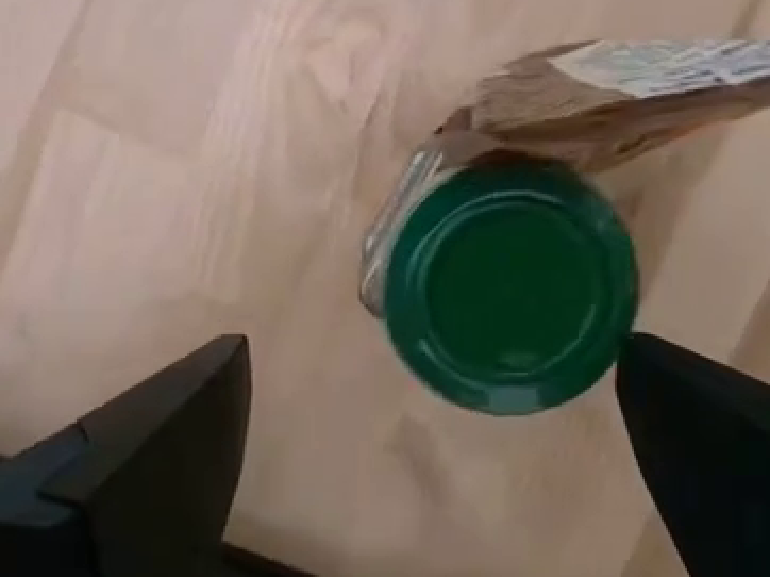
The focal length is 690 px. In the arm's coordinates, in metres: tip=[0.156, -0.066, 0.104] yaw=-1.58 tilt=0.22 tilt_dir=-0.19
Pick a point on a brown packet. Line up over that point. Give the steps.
Brown packet: at (586, 103)
Where the gripper would land: (422, 361)
Error right in the image ≈ 0.029 m
Error up in the image ≈ 0.042 m
Image right, in the arm's axes = (cos(yaw), sin(yaw)) = (cos(-1.58), sin(-1.58)) = (-0.009, -1.000)
Image up, in the arm's axes = (-sin(yaw), cos(yaw)) = (1.000, -0.009)
Move = error right · image right + error up · image up = 0.029 · (-0.009, -1.000) + 0.042 · (1.000, -0.009) = (0.042, -0.029) m
Goal = tip + move = (0.156, -0.066) + (0.042, -0.029) = (0.198, -0.095) m
Distance to move = √(0.042² + (-0.029)²) = 0.051 m
Already lined up (within 0.02 m)? 0.051 ≥ 0.02, so no
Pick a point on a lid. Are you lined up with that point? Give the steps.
Lid: at (511, 277)
Where the gripper would land: (422, 361)
Error right in the image ≈ 0.014 m
Error up in the image ≈ 0.014 m
Image right, in the arm's axes = (cos(yaw), sin(yaw)) = (cos(-1.58), sin(-1.58)) = (-0.009, -1.000)
Image up, in the arm's axes = (-sin(yaw), cos(yaw)) = (1.000, -0.009)
Move = error right · image right + error up · image up = 0.014 · (-0.009, -1.000) + 0.014 · (1.000, -0.009) = (0.014, -0.014) m
Goal = tip + move = (0.156, -0.066) + (0.014, -0.014) = (0.170, -0.080) m
Distance to move = √(0.014² + (-0.014)²) = 0.01980 m
Lined up (within 0.02 m)? 0.01980 < 0.02, so yes
